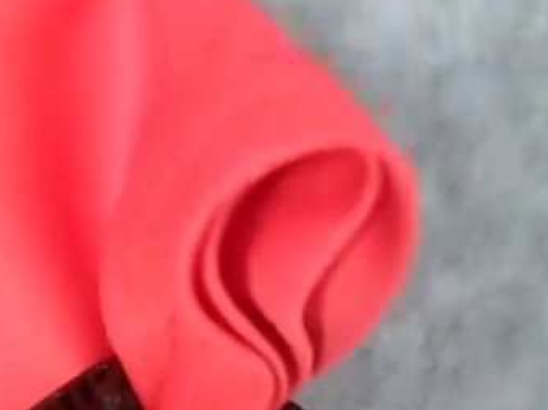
* **relative depth the surface at (x=458, y=92) wrt the surface at (x=157, y=355):** 3.4 centimeters
* **the surface at (x=254, y=399) or the surface at (x=453, y=131) in front:** the surface at (x=254, y=399)
* **sensor-to-surface at (x=490, y=376) distance:** 18.0 centimeters
